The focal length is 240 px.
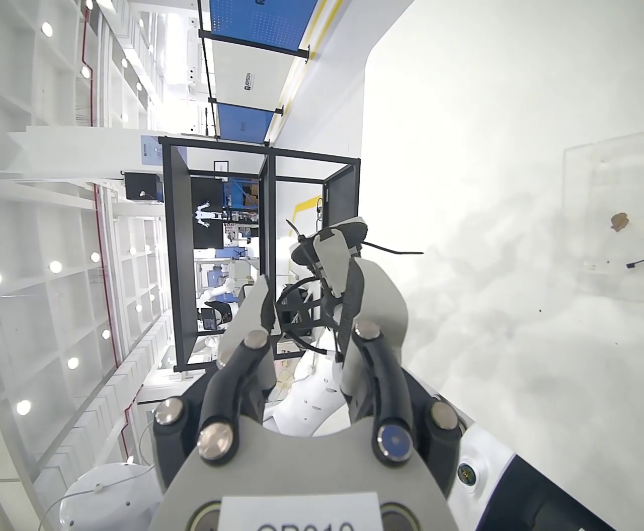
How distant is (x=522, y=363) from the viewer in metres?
0.24

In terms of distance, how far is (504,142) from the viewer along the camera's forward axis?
25.2 cm

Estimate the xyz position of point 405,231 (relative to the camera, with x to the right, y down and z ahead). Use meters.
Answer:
(0.152, -0.041, 0.414)

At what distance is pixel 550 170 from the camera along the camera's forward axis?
0.21 m

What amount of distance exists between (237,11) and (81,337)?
428.1cm

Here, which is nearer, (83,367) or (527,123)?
(527,123)

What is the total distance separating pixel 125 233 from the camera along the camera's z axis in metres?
4.31

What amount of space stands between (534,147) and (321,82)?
2365 mm

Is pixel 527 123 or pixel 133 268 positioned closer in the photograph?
pixel 527 123

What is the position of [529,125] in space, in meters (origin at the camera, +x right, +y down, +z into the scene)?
(0.216, -0.132, 0.227)

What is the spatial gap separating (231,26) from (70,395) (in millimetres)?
4576

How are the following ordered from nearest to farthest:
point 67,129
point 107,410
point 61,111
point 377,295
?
point 377,295
point 67,129
point 61,111
point 107,410

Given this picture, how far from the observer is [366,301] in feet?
0.33

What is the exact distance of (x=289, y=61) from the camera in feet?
7.34

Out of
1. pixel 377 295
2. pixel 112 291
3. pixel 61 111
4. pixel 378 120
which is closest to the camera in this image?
pixel 377 295

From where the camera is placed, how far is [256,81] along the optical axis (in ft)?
8.26

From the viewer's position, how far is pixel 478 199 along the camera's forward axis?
286 mm

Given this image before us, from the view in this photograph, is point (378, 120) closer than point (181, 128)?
Yes

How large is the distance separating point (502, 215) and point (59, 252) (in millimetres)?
4427

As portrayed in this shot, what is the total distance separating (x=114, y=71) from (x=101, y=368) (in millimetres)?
4721

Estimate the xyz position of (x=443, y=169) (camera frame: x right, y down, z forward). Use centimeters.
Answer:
(17.9, -12.2, 33.5)

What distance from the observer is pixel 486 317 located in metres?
0.28

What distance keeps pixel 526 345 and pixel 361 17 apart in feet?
6.61
